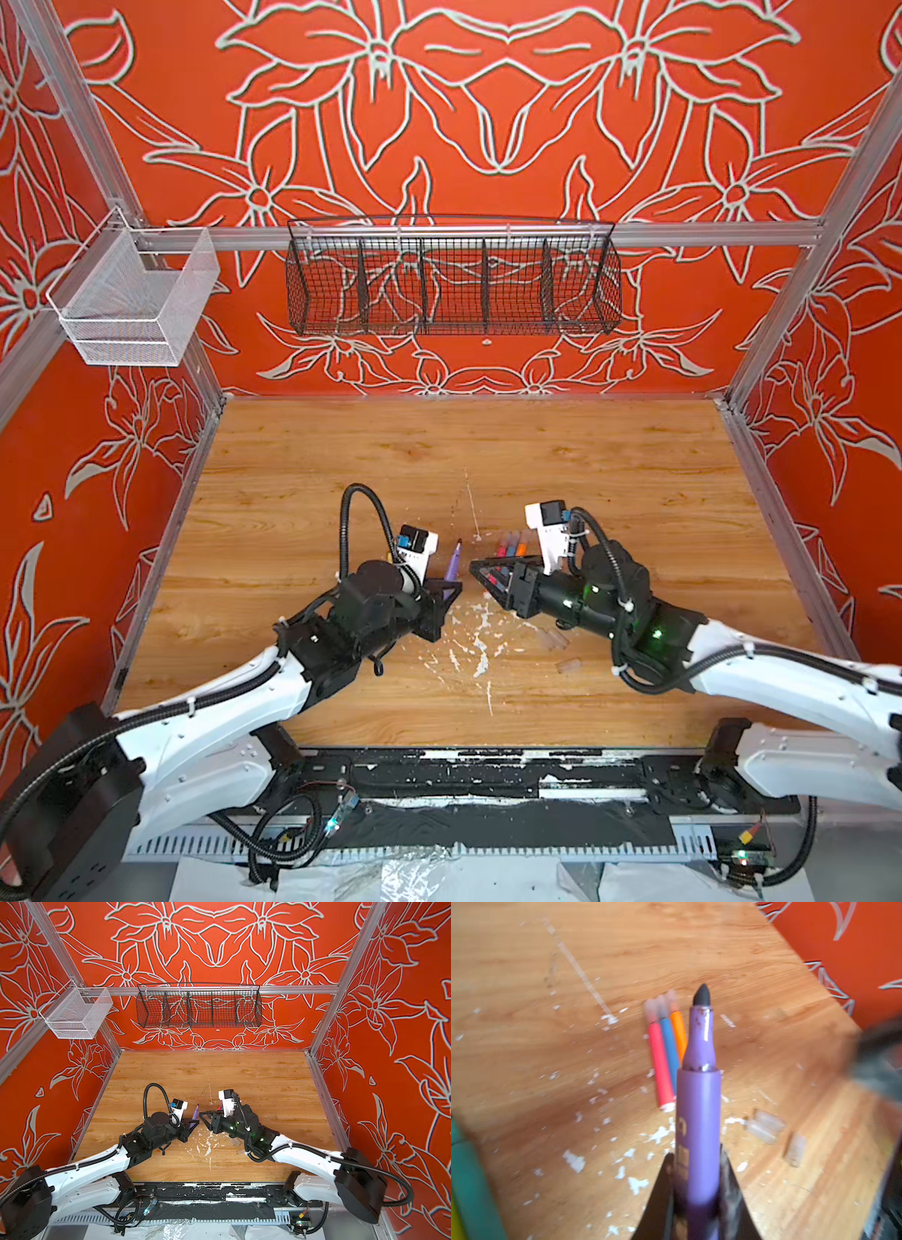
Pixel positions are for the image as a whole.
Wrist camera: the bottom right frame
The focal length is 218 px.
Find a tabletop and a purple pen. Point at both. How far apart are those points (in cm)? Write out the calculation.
Tabletop: at (678, 939), depth ~ 39.6 cm
Purple pen: at (700, 1109), depth ~ 6.5 cm
Offset across the image ~ 19.4 cm
Depth offset = 39.6 - 6.5 = 33.1 cm
Distance = sqrt(offset across the image**2 + depth offset**2) = sqrt(19.4**2 + 33.1**2) = 38.4 cm
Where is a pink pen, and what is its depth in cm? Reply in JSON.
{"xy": [660, 1066], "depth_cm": 24.1}
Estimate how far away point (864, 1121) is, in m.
0.356
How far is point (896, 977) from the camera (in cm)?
51.6
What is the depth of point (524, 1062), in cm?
19.9
